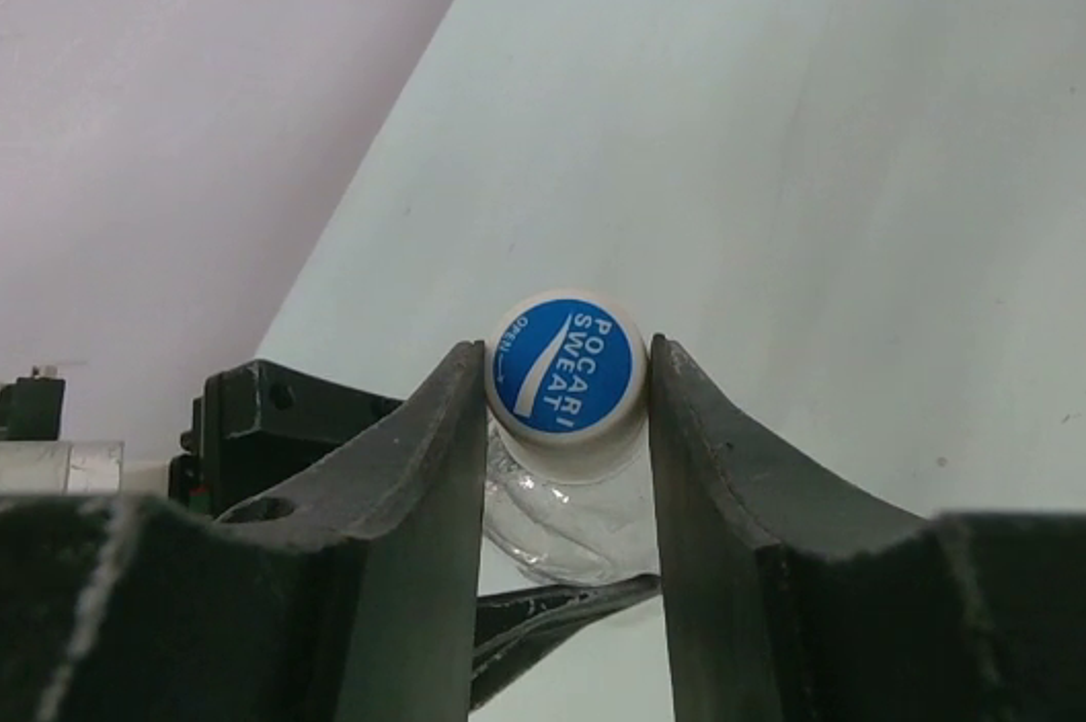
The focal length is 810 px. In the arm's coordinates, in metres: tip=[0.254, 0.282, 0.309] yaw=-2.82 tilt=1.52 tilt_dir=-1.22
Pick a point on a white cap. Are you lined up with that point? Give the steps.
White cap: at (563, 359)
Where the gripper would land if lowered straight down: (569, 362)
Offset right in the image ≈ 0.005 m
Offset up in the image ≈ -0.005 m
Image right, in the arm's axes = (cos(yaw), sin(yaw)) = (cos(-2.82), sin(-2.82)) = (-0.949, -0.316)
Image up, in the arm's axes = (-sin(yaw), cos(yaw)) = (0.316, -0.949)
Move = offset right · image right + offset up · image up = 0.005 · (-0.949, -0.316) + (-0.005) · (0.316, -0.949) = (-0.006, 0.003) m
New position = tip + move = (0.254, 0.282) + (-0.006, 0.003) = (0.248, 0.285) m
Length of the move = √((-0.006)² + 0.003²) = 0.007 m
Lined up (within 0.02 m)? 0.007 < 0.02, so yes
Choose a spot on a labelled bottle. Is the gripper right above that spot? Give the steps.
Labelled bottle: at (569, 483)
Where the gripper would land if lowered straight down: (569, 362)
Offset right in the image ≈ -0.005 m
Offset up in the image ≈ -0.019 m
Image right, in the arm's axes = (cos(yaw), sin(yaw)) = (cos(-2.82), sin(-2.82)) = (-0.949, -0.316)
Image up, in the arm's axes = (-sin(yaw), cos(yaw)) = (0.316, -0.949)
Move = offset right · image right + offset up · image up = -0.005 · (-0.949, -0.316) + (-0.019) · (0.316, -0.949) = (-0.001, 0.020) m
New position = tip + move = (0.254, 0.282) + (-0.001, 0.020) = (0.253, 0.302) m
Length of the move = √((-0.001)² + 0.020²) = 0.02002 m
Lined up (within 0.02 m)? 0.02002 ≥ 0.02, so no
